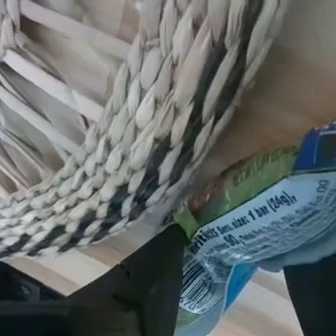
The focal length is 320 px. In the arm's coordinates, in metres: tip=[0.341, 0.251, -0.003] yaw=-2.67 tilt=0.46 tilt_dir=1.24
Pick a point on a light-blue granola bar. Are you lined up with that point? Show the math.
Light-blue granola bar: pixel (302, 219)
Where the gripper would land: (234, 234)
Gap right in the picture ≈ 0.019 m
Gap up in the picture ≈ 0.028 m
Picture right, in the arm's axes = (cos(yaw), sin(yaw)) = (cos(-2.67), sin(-2.67)) = (-0.891, -0.454)
Picture up, in the arm's axes = (-sin(yaw), cos(yaw)) = (0.454, -0.891)
Move = gap right × picture right + gap up × picture up = 0.019 × (-0.891, -0.454) + 0.028 × (0.454, -0.891) = (-0.004, -0.034) m
Goal = tip + move = (0.341, 0.251) + (-0.004, -0.034) = (0.337, 0.217) m
Length of the move = √((-0.004)² + (-0.034)²) = 0.034 m
Lined up (within 0.02 m)? 0.034 ≥ 0.02, so no
